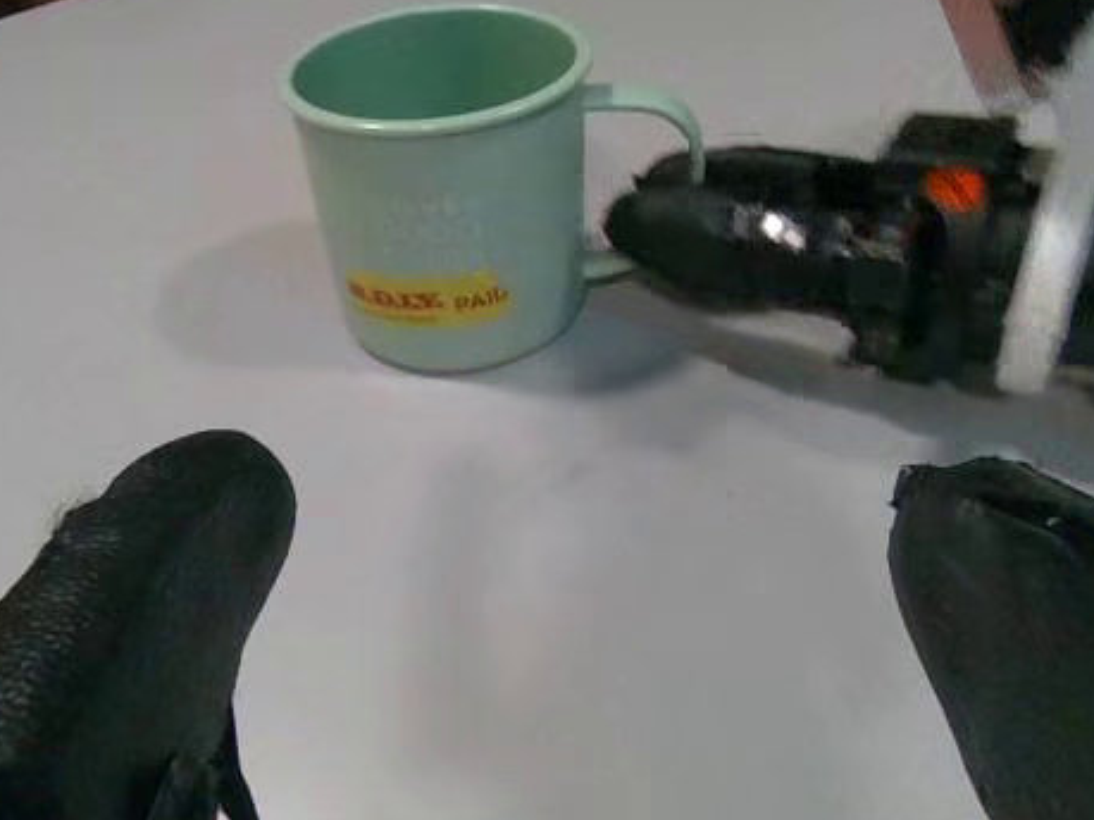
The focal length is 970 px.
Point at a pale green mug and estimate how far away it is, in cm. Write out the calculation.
Position in the image: (494, 249)
Endpoints: (462, 6), (554, 337)
Size in pixels = √((554 − 462)² + (337 − 6)²) = 344 px
Actual size ≈ 10.3 cm
Distance from the camera = focal length × actual size ÷ size in pixels = 970 × 10.3 ÷ 344 = 29.0 cm
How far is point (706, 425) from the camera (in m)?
0.269
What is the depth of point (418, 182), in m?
0.247
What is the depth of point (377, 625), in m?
0.231
